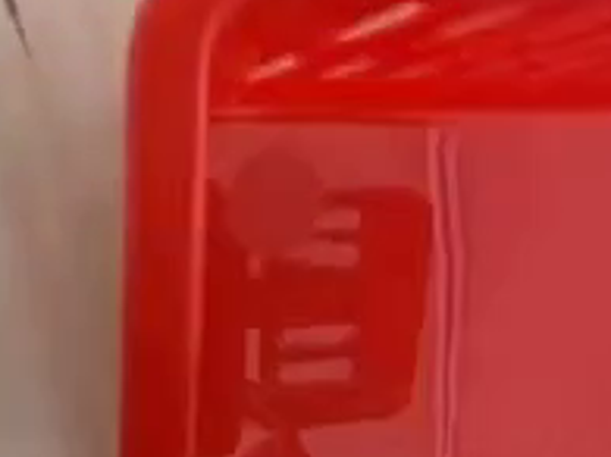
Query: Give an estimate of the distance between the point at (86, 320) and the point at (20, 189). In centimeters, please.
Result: They're about 1.7 cm apart.
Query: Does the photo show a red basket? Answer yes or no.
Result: yes
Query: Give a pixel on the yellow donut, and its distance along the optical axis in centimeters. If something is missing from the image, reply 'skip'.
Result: skip
